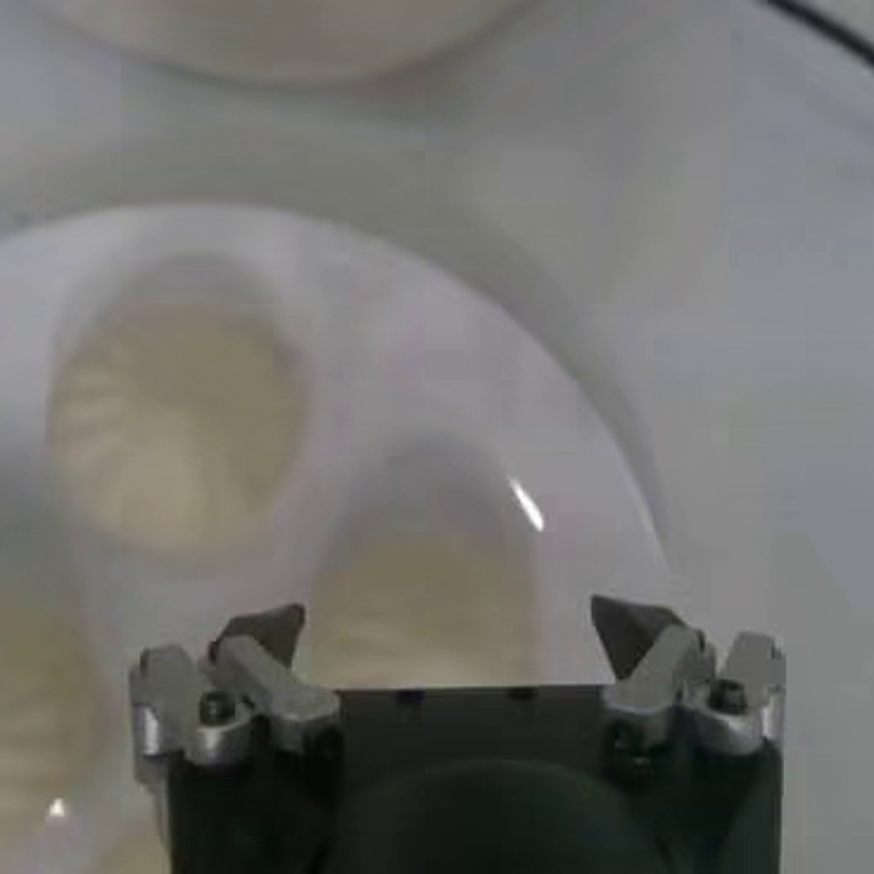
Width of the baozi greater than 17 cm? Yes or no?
No.

